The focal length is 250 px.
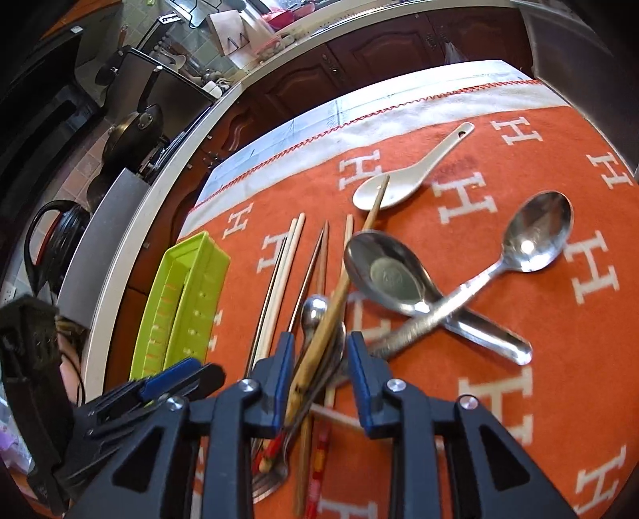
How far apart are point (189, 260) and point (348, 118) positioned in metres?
0.302

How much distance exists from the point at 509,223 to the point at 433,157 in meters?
0.082

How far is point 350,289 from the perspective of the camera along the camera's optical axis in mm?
174

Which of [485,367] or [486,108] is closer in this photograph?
[485,367]

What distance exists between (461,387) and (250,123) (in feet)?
3.028

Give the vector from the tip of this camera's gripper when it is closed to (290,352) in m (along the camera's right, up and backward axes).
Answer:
(-0.014, 0.002, 0.026)

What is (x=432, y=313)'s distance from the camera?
129 mm

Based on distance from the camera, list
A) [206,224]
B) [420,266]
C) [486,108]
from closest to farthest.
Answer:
[420,266], [486,108], [206,224]

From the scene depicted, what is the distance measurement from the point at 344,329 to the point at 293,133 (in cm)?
35.0

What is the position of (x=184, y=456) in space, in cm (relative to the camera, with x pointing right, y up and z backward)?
(-4.2, -5.6, -5.1)

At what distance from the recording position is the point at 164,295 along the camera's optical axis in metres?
0.289

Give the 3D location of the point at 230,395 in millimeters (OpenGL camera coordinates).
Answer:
(-31, -42, -73)

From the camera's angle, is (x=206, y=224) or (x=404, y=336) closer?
(x=404, y=336)

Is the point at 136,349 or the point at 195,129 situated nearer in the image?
the point at 136,349

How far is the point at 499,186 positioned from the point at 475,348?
12.3 centimetres

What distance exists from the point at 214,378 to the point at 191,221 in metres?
0.363

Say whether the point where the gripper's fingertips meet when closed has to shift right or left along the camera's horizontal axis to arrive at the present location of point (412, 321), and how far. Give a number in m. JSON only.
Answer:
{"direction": "right", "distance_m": 0.053}

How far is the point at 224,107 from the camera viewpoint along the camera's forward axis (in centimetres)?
59.7

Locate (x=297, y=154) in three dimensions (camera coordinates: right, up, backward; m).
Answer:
(-0.032, 0.167, -0.306)

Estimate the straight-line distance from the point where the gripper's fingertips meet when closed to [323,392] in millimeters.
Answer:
42

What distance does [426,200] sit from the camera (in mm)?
172

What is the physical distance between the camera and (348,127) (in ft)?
0.904

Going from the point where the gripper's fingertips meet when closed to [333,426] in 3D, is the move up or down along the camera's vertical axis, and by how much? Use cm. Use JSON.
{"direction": "down", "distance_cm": 6.0}

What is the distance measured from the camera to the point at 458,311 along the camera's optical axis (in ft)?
0.403

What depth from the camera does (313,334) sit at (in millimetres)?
162

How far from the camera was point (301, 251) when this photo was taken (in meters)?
0.218

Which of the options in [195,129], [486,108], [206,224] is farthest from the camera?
[195,129]
